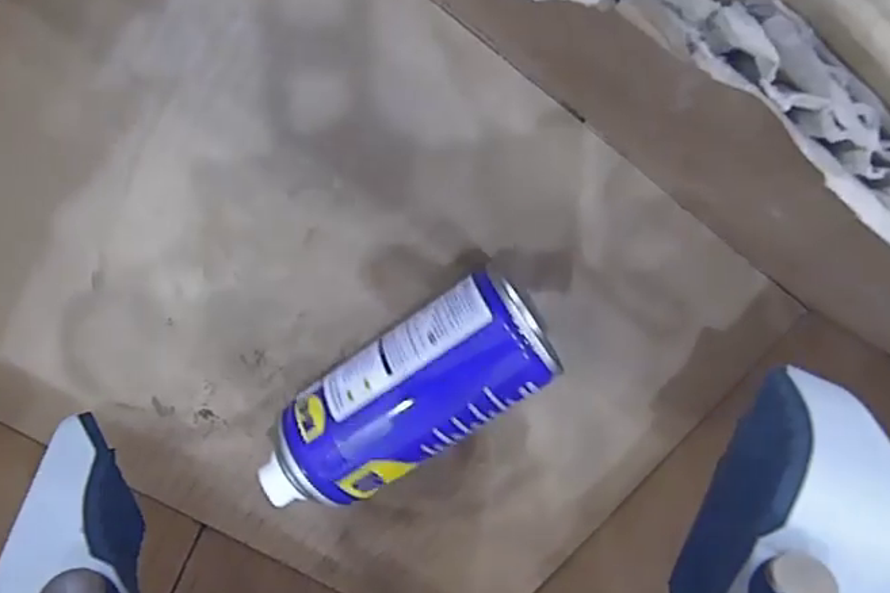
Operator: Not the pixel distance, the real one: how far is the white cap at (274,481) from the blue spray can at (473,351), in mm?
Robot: ~92 mm
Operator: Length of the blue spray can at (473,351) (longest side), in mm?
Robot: ~119 mm
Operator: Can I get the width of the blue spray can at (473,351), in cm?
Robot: ~4.5 cm
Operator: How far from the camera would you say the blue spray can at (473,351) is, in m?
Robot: ~0.215 m
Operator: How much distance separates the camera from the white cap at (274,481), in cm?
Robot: ~24.3 cm
